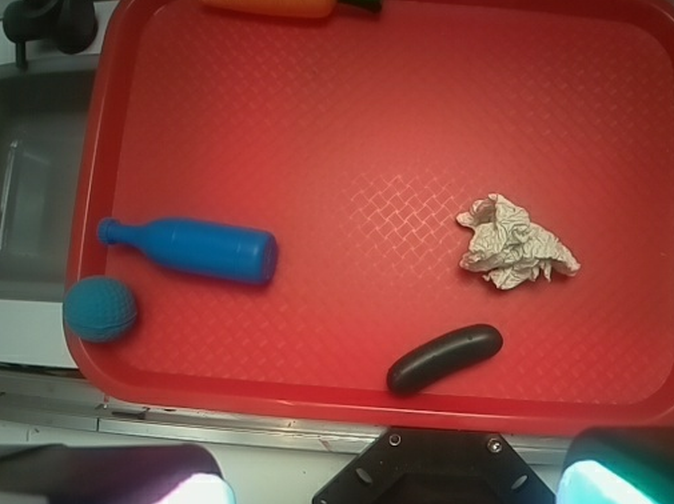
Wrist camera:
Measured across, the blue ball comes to 1.6 inches.
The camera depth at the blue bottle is 10.1 inches.
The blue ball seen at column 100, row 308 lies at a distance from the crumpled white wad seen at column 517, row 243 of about 9.9 inches.
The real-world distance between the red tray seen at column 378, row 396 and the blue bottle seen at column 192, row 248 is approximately 5.6 inches.
